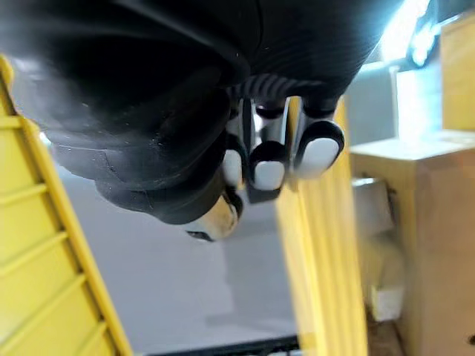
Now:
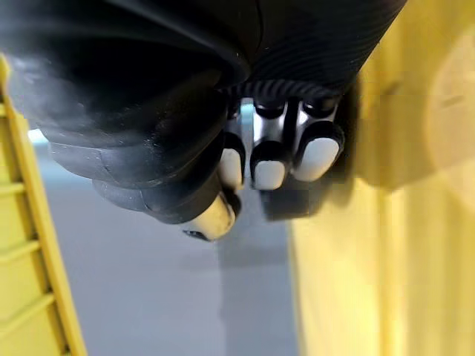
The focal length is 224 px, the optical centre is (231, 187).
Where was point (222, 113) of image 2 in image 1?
on the gripper
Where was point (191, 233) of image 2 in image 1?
on the gripper
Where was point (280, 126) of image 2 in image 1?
moved
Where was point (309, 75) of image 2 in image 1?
on the gripper
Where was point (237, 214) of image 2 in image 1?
on the gripper
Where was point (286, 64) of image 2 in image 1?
on the gripper
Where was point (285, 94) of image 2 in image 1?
on the gripper
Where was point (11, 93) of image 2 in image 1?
on the gripper
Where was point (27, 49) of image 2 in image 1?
on the gripper
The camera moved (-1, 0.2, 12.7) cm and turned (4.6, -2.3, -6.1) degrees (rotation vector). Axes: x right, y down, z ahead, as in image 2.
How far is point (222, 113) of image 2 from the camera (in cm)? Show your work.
Same point in image 1: it moves with the camera, so can't triangulate
Depth by eye ≈ 7.4 cm
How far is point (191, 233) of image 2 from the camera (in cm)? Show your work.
Same point in image 1: it moves with the camera, so can't triangulate
Depth by eye ≈ 11.2 cm
